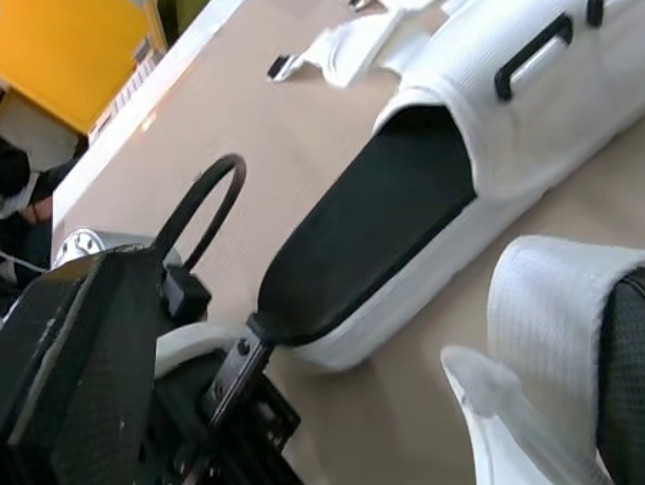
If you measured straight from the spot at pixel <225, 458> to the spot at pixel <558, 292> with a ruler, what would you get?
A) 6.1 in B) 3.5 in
A)
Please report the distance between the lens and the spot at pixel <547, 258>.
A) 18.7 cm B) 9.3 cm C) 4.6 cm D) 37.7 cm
B)
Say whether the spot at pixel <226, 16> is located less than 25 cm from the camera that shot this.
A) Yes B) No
B)
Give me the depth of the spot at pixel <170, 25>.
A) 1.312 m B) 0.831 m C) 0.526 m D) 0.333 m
B)
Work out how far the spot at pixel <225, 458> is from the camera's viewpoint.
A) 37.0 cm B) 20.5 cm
B)
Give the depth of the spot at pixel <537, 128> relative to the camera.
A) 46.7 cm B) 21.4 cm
B)
